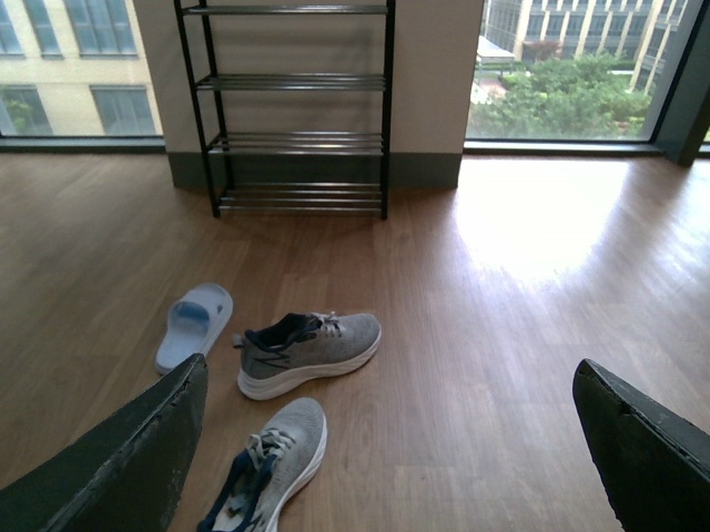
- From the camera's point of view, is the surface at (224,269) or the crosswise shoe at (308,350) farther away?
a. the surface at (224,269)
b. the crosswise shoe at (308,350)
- a
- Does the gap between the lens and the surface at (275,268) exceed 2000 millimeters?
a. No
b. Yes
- a
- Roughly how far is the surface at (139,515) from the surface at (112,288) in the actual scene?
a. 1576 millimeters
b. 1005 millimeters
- b
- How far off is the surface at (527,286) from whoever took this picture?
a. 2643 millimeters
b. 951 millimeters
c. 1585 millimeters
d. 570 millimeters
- b
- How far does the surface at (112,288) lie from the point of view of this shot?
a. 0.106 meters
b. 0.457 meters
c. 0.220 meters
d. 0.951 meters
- d
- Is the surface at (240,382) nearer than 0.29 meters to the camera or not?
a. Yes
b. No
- b
